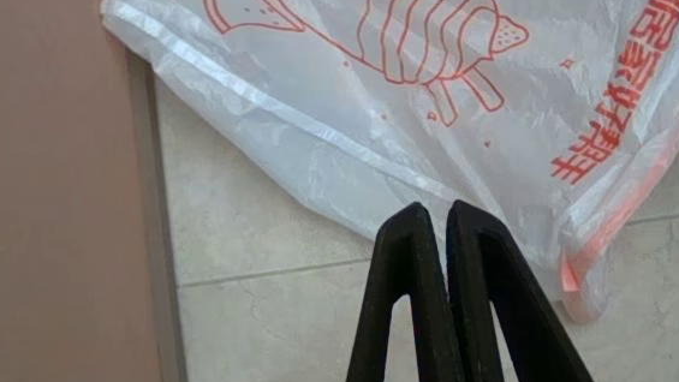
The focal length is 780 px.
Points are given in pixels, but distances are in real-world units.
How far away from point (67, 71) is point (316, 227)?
0.246 metres

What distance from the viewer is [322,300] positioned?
0.666m

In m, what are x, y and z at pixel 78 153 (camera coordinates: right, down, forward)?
(-0.166, -0.023, 0.516)

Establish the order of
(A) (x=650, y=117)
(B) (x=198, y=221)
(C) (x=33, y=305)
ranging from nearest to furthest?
(C) (x=33, y=305) → (A) (x=650, y=117) → (B) (x=198, y=221)

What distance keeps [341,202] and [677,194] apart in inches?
11.42

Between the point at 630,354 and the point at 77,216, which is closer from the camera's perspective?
the point at 77,216

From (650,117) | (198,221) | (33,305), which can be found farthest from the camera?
(198,221)

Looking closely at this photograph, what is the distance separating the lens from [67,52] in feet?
1.738

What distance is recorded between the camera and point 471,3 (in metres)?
0.610

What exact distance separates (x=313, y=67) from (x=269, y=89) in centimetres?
4.4

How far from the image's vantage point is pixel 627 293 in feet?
2.141

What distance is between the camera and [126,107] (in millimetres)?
636

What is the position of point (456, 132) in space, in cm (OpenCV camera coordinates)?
(9.3, -4.5, 62.8)

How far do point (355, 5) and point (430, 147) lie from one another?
0.126 meters

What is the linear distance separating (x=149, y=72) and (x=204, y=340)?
0.238 meters

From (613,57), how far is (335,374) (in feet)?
1.085

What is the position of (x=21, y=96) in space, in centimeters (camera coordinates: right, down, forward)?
(-17.7, -5.2, 45.5)

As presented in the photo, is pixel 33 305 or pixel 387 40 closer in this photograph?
pixel 33 305

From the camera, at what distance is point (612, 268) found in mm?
659

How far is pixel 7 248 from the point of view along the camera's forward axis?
41.0 centimetres

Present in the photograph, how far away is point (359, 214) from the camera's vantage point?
643 millimetres

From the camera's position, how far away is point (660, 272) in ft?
2.147
